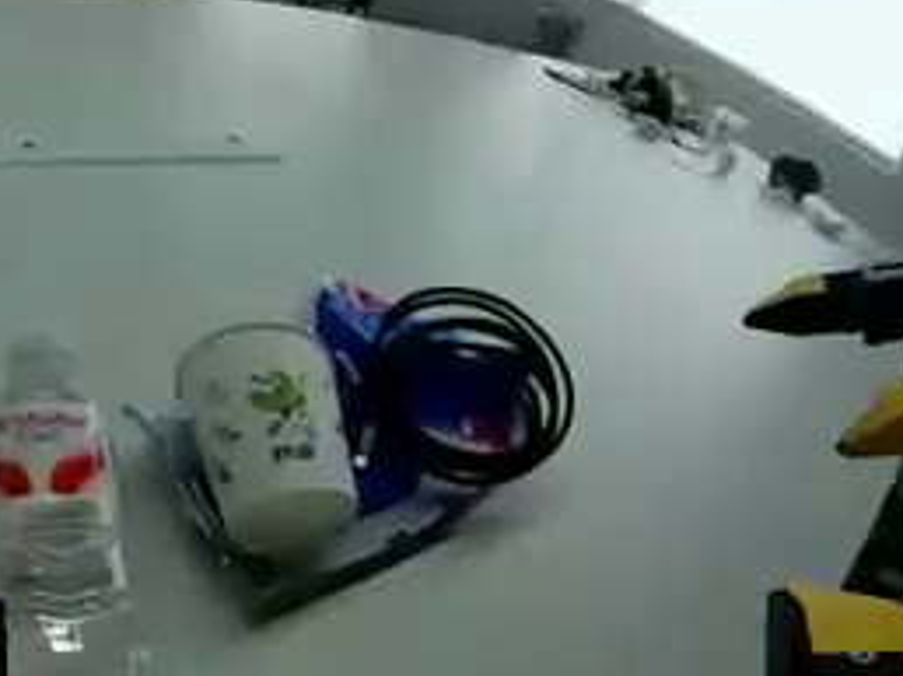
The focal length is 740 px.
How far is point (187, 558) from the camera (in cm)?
28.3
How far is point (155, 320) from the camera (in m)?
0.41
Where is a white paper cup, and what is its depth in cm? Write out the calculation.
Pixel: (260, 394)
Edge pixels: (236, 326), (311, 552)
Apparent size = √((311 - 236)² + (552 - 326)²) = 238 px
Physical size ≈ 9.8 cm
Depth = focal length × physical size / apparent size = 740 × 9.8 / 238 = 30.5 cm
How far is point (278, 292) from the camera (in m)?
0.48
